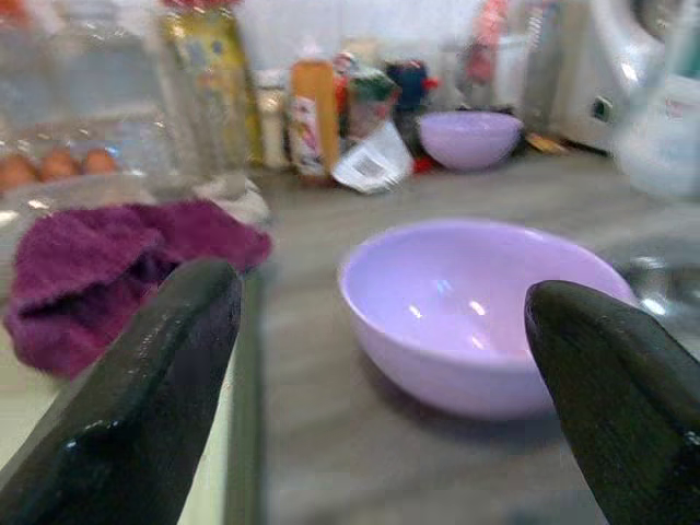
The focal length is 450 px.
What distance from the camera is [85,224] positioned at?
0.300 meters

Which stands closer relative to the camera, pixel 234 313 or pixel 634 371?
pixel 634 371

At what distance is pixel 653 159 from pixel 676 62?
2.23 inches

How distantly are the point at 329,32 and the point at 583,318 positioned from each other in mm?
696

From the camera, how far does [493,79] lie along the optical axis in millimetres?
692

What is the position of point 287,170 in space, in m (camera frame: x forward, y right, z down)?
(0.630, -0.097, -0.132)

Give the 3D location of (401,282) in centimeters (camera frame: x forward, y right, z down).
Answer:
(27.8, 2.9, 1.2)

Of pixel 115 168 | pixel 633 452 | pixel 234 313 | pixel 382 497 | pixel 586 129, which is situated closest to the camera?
pixel 633 452

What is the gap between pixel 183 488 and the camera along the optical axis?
0.071 metres

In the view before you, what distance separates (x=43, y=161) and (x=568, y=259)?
0.566 m

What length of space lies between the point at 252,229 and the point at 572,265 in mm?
242

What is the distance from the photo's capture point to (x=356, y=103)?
0.582m

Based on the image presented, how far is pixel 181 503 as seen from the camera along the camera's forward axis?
7.1 centimetres

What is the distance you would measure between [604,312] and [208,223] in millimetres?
327

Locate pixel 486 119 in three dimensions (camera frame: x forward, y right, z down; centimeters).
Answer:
(65.3, 19.3, -21.1)

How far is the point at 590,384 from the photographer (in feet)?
0.252

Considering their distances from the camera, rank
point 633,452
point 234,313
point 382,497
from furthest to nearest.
1. point 382,497
2. point 234,313
3. point 633,452

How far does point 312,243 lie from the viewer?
431 mm

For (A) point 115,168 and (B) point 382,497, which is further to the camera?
(A) point 115,168

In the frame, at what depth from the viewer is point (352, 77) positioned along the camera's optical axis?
58.2cm

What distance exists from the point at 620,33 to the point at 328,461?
0.638 m

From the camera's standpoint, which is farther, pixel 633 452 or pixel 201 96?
pixel 201 96

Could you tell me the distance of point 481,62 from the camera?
2.266 ft
